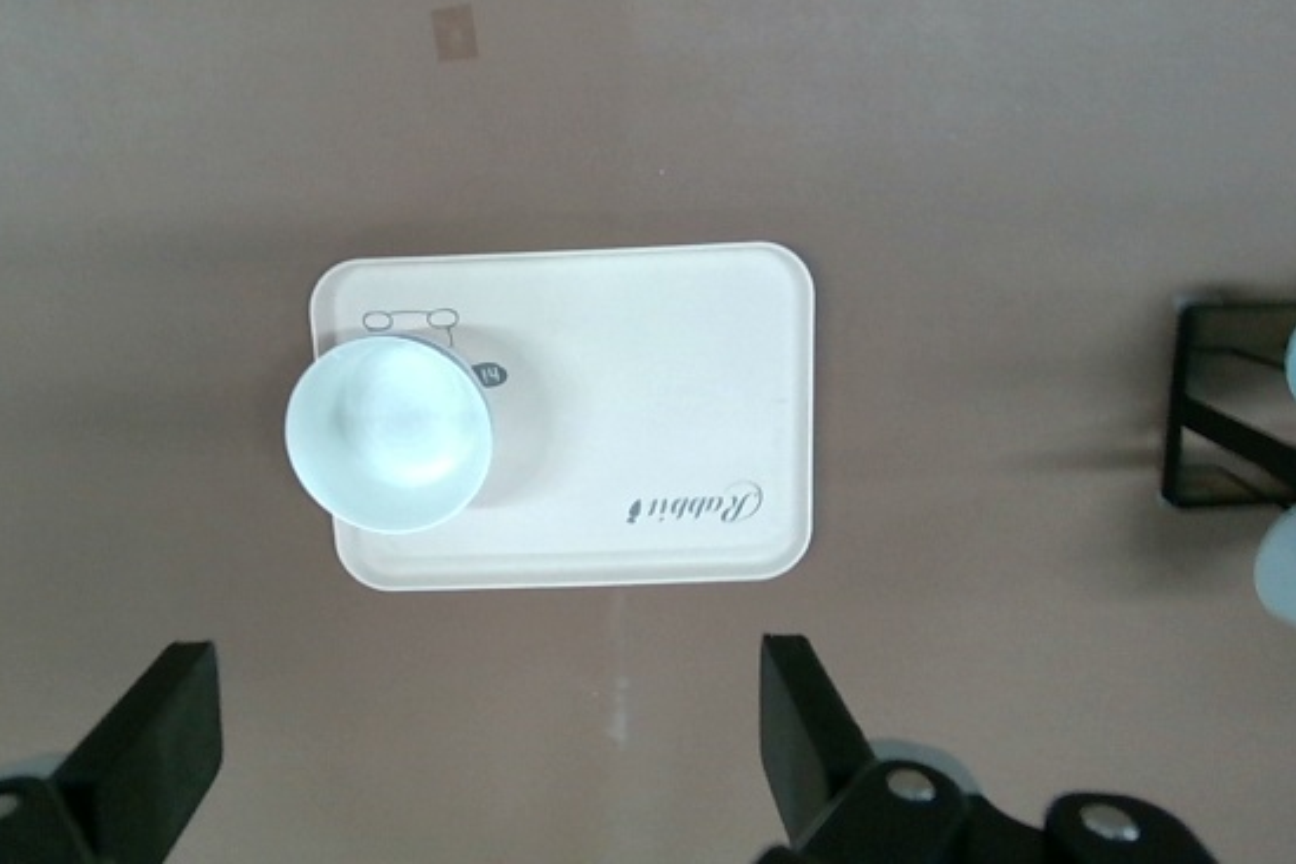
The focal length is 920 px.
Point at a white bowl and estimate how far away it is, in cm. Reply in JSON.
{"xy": [389, 422], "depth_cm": 56.4}
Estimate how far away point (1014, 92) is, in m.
0.526
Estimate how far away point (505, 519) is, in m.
0.591
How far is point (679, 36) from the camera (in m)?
0.526
